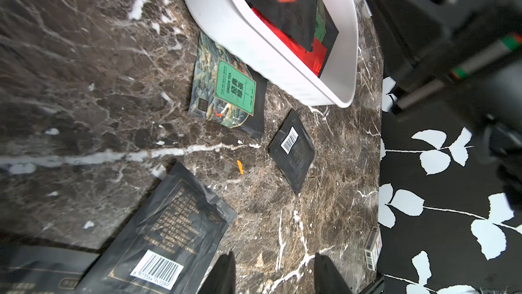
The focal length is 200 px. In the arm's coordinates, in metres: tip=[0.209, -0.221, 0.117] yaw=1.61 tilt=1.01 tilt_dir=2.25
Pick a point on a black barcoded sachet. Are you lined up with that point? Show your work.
Black barcoded sachet: pixel (160, 240)
Going straight down, the gripper lands at: (179, 224)
Gap right in the picture ≈ -0.013 m
Gap up in the picture ≈ -0.008 m
Picture right, in the arm's axes = (cos(yaw), sin(yaw)) = (cos(1.61), sin(1.61)) = (-0.039, 0.999)
Picture up, in the arm's axes = (-sin(yaw), cos(yaw)) = (-0.999, -0.039)
Move = gap right * picture right + gap up * picture up = -0.013 * (-0.039, 0.999) + (-0.008) * (-0.999, -0.039) = (0.008, -0.013) m
New position = tip + move = (0.209, -0.221) + (0.008, -0.013) = (0.217, -0.234) m
Distance to move = sqrt(0.008^2 + (-0.013)^2) = 0.015 m
Lined up (within 0.02 m)? 0.015 < 0.02, so yes
